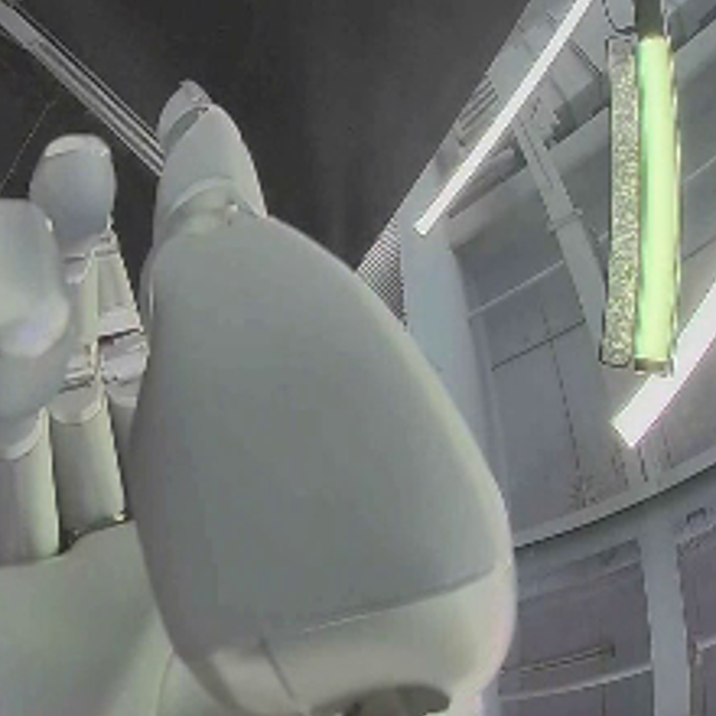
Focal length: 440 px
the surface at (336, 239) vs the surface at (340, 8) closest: surface at (340, 8)
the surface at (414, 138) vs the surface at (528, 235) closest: surface at (414, 138)
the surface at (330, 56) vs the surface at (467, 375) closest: surface at (330, 56)
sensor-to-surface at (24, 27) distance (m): 0.690
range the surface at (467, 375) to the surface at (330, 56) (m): 1.865
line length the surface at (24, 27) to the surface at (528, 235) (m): 2.981
